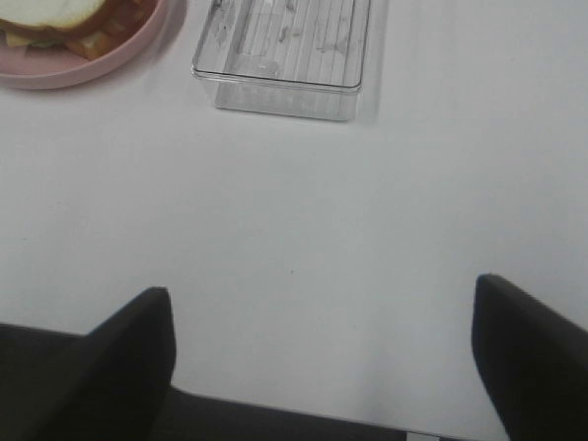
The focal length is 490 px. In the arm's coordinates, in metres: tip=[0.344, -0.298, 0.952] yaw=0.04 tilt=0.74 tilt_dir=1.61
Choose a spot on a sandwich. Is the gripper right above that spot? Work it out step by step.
Sandwich: pixel (86, 10)
Spot straight below the gripper: (306, 358)
Offset right in the picture ~ -0.181 m
Offset up in the picture ~ 0.273 m
Picture right, in the arm's axes = (cos(yaw), sin(yaw)) = (cos(0.04), sin(0.04)) = (0.999, 0.040)
Picture up, in the arm's axes = (-sin(yaw), cos(yaw)) = (-0.040, 0.999)
Move = offset right * picture right + offset up * picture up = -0.181 * (0.999, 0.040) + 0.273 * (-0.040, 0.999) = (-0.192, 0.265) m
Target = tip + move = (0.344, -0.298) + (-0.192, 0.265) = (0.152, -0.033) m
Length of the move = sqrt((-0.192)**2 + 0.265**2) = 0.327 m
Lined up (within 0.02 m)? 0.327 >= 0.02, so no
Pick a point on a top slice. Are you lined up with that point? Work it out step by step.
Top slice: pixel (46, 3)
Spot straight below the gripper: (306, 358)
Offset right in the picture ~ -0.213 m
Offset up in the picture ~ 0.278 m
Picture right, in the arm's axes = (cos(yaw), sin(yaw)) = (cos(0.04), sin(0.04)) = (0.999, 0.040)
Picture up, in the arm's axes = (-sin(yaw), cos(yaw)) = (-0.040, 0.999)
Move = offset right * picture right + offset up * picture up = -0.213 * (0.999, 0.040) + 0.278 * (-0.040, 0.999) = (-0.224, 0.269) m
Target = tip + move = (0.344, -0.298) + (-0.224, 0.269) = (0.120, -0.029) m
Length of the move = sqrt((-0.224)**2 + 0.269**2) = 0.350 m
Lined up (within 0.02 m)? 0.350 >= 0.02, so no
